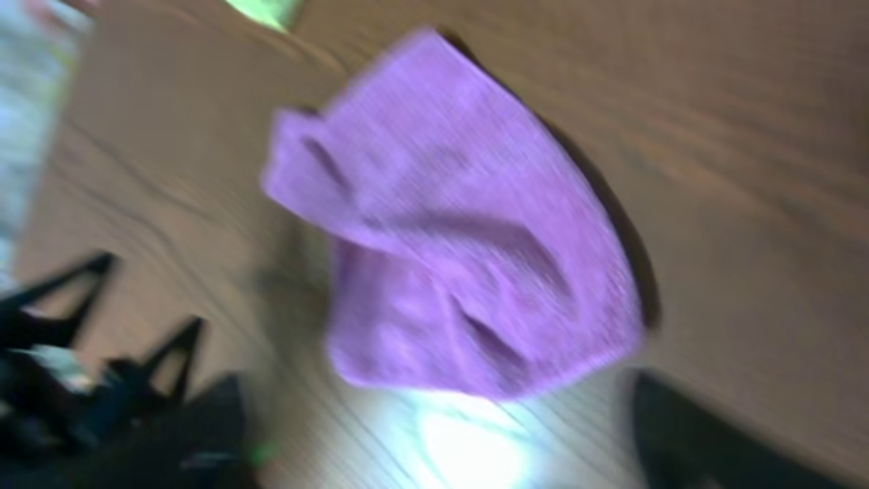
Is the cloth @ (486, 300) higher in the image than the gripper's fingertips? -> yes
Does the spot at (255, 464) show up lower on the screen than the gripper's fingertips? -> yes
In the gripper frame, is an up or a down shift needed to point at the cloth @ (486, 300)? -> down
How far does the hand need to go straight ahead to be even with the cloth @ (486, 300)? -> 188 millimetres
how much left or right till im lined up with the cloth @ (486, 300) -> 37 millimetres to the right
